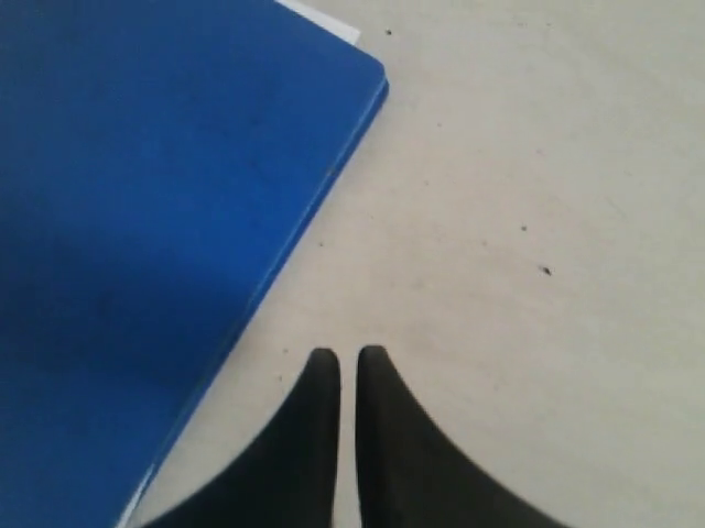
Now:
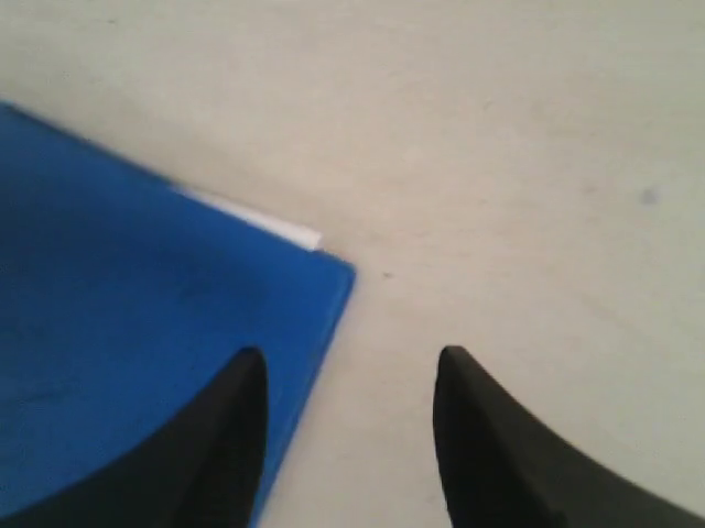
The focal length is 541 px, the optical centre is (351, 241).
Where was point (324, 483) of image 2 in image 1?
[294, 264]
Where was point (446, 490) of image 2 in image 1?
on the gripper
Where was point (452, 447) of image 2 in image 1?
on the gripper
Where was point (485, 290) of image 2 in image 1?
[489, 41]
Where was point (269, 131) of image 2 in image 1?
out of view
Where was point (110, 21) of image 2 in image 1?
out of view
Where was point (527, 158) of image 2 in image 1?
out of view
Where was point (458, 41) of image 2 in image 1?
out of view
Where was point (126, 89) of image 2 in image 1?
out of view
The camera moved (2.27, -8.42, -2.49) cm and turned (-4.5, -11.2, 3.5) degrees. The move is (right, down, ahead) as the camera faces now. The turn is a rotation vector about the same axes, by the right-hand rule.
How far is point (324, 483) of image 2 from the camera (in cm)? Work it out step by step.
In image 1: (294, 264)
Lens distortion: small
With the camera's turn undone = (294, 264) rotated by (4.5, 11.2, -3.5) degrees = (400, 222)
Shift in y = 222 − 483 = -261 px
Pixels from centre = 222 − 241 = -19 px
Depth = (focal length × move down − pixels from centre × move ahead) / shift = (541 × (-8.42) − (-19) × (-2.49)) / (-261) = (-4555.22 − 47.31) / (-261) = -4602.53 / (-261) = 17.6 cm
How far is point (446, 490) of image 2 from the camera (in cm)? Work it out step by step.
In image 1: it moves with the camera, so can't triangulate
Depth by eye ≈ 10.2 cm
